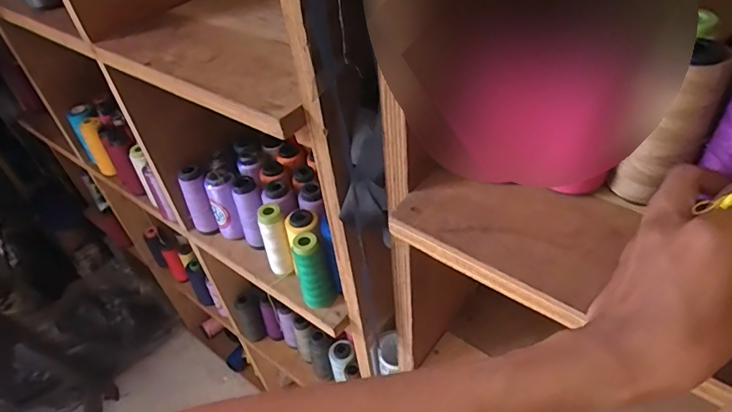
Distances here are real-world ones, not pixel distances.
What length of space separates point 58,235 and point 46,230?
3.4 cm

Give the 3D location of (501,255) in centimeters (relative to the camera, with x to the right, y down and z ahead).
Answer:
(9.3, 3.4, 33.0)

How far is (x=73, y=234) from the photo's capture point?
1.326 m

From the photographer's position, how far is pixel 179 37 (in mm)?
544

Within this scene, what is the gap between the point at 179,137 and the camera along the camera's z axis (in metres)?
0.712

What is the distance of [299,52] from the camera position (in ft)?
1.226

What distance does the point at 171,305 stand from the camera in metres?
1.378

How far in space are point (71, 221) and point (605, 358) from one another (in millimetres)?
1388

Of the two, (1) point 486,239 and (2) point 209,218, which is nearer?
(1) point 486,239

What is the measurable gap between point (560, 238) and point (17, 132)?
1312 millimetres

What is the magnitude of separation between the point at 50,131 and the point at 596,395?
49.50 inches

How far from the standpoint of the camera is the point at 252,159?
0.717 metres

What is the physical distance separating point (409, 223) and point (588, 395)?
0.557ft

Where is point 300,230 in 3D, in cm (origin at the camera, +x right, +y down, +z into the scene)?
(-8.4, 3.2, 61.1)

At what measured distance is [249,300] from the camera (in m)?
0.897

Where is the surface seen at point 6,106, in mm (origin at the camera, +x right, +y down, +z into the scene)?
(-816, -226, 1086)

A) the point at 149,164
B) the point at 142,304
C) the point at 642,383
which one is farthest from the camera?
the point at 142,304

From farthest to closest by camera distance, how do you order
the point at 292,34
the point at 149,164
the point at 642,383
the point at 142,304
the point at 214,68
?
the point at 142,304 → the point at 149,164 → the point at 214,68 → the point at 292,34 → the point at 642,383

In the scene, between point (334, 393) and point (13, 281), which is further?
point (13, 281)

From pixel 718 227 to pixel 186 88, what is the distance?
43.8 cm

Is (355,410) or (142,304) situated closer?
(355,410)

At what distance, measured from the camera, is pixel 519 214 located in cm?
35.0

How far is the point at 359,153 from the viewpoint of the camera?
0.432 metres
